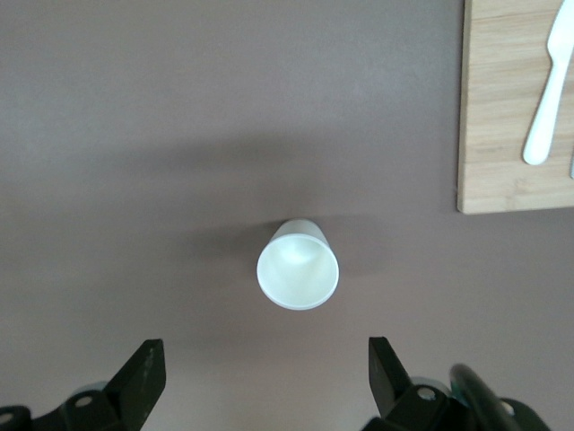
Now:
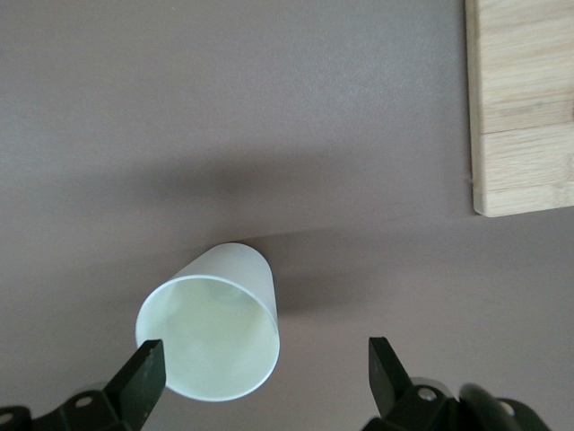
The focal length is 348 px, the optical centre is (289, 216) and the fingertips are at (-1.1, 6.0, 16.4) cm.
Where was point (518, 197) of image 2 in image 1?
[484, 203]
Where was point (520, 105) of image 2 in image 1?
[489, 147]
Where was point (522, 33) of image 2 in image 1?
[493, 106]
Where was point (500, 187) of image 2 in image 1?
[473, 196]
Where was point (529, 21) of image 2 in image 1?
[498, 98]
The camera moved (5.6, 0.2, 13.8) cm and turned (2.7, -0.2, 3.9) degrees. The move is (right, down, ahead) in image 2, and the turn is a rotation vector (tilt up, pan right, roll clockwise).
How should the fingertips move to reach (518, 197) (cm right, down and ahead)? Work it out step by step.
Match in image 1: (484, 203)
Lens distortion: small
Without the rotation = (484, 203) rotated by (-2.7, 0.2, -3.9) degrees = (485, 206)
Disparity in x = 485 - 518 = -33 px
Pixels from centre = 485 - 289 = 196 px
Depth = (focal length * move right - pixels from centre * move ahead) / disparity = (348 * 5.6 - 196 * 13.8) / (-33) = (1948.8 - 2704.8) / (-33) = -756 / (-33) = 22.9 cm
Right of the camera ~ 15.3 cm
Down from the camera ~ -1.3 cm
Offset = (right, down, depth) - fingertips = (15.3, -1.3, 22.9) - (-1.1, 6.0, 16.4) = (16.4, -7.3, 6.5) cm
Between the fingers? no
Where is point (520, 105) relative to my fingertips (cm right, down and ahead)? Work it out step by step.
Match in image 1: (489, 147)
Lens distortion: small
Without the rotation = (489, 147) rotated by (-2.7, 0.2, -3.9) degrees = (484, 150)
Disparity in y = 150 - 105 = 45 px
Pixels from centre = 150 - 216 = -66 px
Depth = (focal length * move down - pixels from centre * move ahead) / disparity = (348 * 0.2 - (-66) * 13.8) / 45 = (69.6 - (-910.8)) / 45 = 980.4 / 45 = 21.8 cm
Right of the camera ~ 14.7 cm
Down from the camera ~ -7.1 cm
Offset = (right, down, depth) - fingertips = (14.7, -7.1, 21.8) - (-1.1, 6.0, 16.4) = (15.8, -13.1, 5.4) cm
Between the fingers? no
